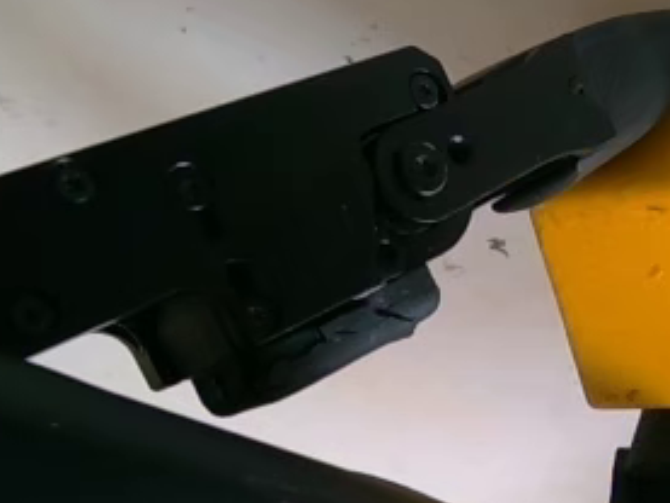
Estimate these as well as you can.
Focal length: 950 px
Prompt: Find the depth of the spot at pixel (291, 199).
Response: 0.091m.

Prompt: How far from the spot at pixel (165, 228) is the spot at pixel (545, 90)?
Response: 0.043m.

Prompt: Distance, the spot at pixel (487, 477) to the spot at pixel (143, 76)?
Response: 0.177m.

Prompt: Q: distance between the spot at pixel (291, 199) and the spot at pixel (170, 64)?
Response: 0.146m.

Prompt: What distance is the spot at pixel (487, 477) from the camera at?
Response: 0.325m.

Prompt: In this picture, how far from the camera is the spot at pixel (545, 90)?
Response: 0.102m.

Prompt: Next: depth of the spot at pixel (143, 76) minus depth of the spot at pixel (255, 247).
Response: 0.146m.

